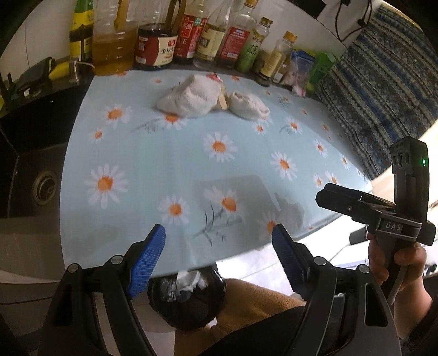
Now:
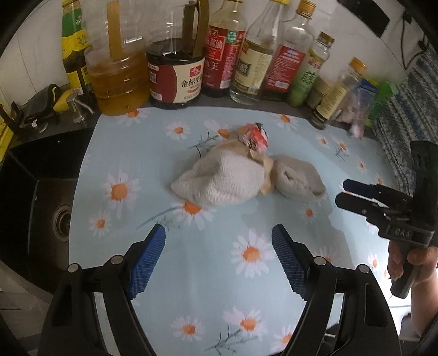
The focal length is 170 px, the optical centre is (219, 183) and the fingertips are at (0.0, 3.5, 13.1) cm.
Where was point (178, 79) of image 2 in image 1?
[160, 47]
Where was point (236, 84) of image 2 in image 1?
[198, 54]
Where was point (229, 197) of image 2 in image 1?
[199, 97]
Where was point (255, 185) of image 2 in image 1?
[215, 92]
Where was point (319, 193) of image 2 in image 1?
[264, 112]
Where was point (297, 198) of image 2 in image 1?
[248, 116]
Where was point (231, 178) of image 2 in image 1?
[200, 83]
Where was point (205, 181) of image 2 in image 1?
[183, 90]
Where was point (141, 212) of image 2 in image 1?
[132, 123]
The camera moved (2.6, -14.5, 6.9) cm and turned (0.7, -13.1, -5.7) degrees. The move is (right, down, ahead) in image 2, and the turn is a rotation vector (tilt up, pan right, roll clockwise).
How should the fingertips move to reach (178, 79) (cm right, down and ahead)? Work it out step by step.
Match in image 1: (160, 47)
Lens distortion: too large to triangulate
Depth by eye: about 22.4 cm
Right of the camera: about -6.5 cm
Down from the camera: about -16.2 cm
From the fingertips = (right, down, depth) - fingertips = (-6.5, -16.2, 22.4) - (0.0, 3.5, 13.1) = (-6.5, -19.7, 9.3) cm
Between the fingers? no
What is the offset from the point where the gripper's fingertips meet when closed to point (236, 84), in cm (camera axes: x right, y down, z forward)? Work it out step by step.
Match in image 1: (198, 54)
Lens distortion: too large to triangulate
Depth by eye: about 28.2 cm
Right of the camera: about 3.1 cm
Down from the camera: about -18.7 cm
From the fingertips = (right, down, depth) - fingertips = (3.1, -18.7, 28.2) - (0.0, 3.5, 13.1) = (3.1, -22.2, 15.1) cm
Between the fingers? no
